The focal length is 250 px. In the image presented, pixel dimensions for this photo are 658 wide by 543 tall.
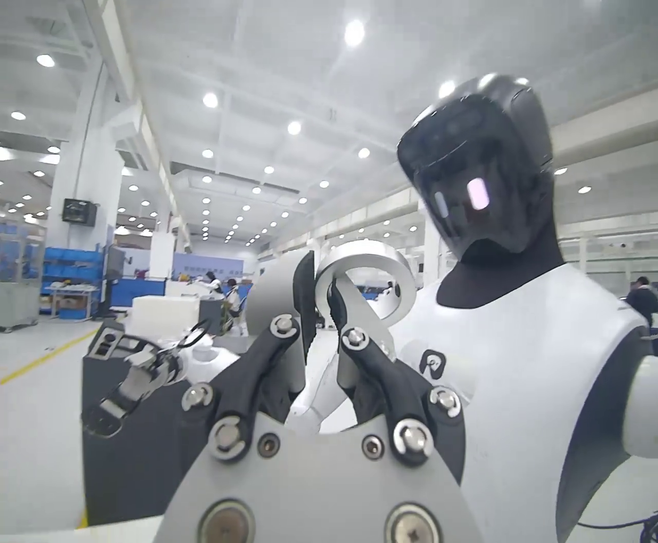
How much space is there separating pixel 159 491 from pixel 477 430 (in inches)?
55.50

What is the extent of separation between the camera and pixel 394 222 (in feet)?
23.641

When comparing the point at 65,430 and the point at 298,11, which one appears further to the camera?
the point at 298,11

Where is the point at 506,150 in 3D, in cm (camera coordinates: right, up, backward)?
(20.3, 13.5, -25.6)

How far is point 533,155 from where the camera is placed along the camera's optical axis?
25.6 cm

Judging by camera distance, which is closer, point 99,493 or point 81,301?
point 99,493

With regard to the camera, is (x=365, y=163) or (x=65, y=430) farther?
(x=365, y=163)

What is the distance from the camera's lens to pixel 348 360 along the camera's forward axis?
3.39 inches

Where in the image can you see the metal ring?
[359,254]

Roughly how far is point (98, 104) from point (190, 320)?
5700 mm

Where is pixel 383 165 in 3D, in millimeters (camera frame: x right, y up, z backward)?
(1578, 2703, -6033)

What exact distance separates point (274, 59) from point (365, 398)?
501.0cm

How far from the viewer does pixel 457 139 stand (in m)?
0.277

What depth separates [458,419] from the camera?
0.067 meters

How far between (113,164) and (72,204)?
105.6 cm

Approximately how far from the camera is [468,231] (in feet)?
1.068

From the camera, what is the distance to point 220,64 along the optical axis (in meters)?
3.823

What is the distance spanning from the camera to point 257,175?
22.391ft
